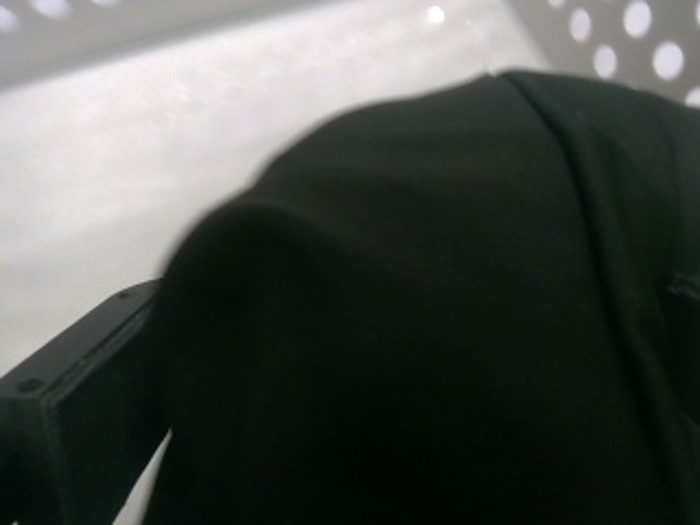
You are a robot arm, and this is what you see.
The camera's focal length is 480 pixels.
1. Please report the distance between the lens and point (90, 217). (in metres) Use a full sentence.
The distance between the lens and point (90, 217) is 0.144 metres.
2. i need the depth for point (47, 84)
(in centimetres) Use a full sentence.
Point (47, 84) appears at a camera distance of 15.9 centimetres.
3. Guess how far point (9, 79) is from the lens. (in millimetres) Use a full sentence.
Point (9, 79) sits 156 millimetres from the camera.
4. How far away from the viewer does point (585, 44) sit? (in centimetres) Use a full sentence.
Seen from the camera, point (585, 44) lies at a depth of 14.5 centimetres.
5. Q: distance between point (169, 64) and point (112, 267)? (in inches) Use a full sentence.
The segment joining point (169, 64) and point (112, 267) has a length of 2.9 inches.
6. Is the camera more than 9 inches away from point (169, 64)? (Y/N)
N
